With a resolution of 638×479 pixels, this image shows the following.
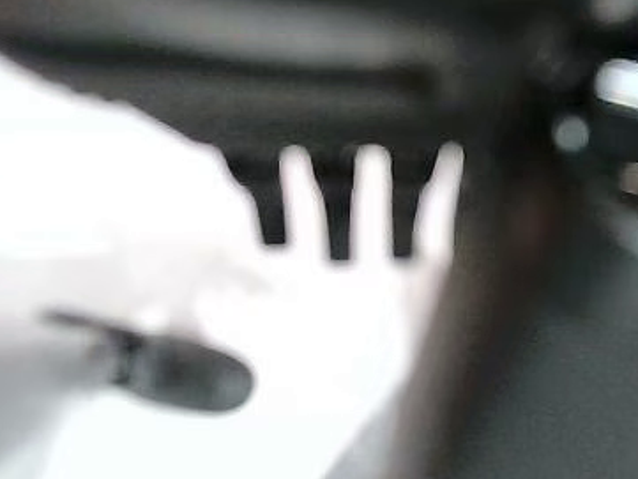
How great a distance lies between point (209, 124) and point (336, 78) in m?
0.02

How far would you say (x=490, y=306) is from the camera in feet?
0.21

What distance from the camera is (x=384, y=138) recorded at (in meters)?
0.07

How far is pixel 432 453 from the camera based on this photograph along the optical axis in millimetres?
83

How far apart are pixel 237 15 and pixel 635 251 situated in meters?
0.04

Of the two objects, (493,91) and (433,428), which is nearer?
(493,91)

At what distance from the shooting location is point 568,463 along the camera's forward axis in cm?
7.0

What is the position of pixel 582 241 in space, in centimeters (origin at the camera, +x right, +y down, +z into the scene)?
(2.7, 0.0, 5.3)

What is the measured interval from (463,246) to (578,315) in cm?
1.9

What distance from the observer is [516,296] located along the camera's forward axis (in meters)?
0.06

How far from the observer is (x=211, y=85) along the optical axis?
0.07 m

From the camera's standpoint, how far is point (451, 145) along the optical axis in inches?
2.74

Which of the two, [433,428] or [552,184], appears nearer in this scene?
[552,184]

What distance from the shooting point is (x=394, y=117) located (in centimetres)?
6.5

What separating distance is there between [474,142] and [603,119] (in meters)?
0.02

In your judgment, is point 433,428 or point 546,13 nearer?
point 546,13

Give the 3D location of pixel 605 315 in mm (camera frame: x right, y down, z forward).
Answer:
(31, 8, 55)

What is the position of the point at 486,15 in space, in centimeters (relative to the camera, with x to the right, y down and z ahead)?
(1.6, -2.1, 5.2)

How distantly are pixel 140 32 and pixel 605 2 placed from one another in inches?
1.79

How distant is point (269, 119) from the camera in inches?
2.78

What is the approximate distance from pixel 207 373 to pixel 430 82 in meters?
0.48
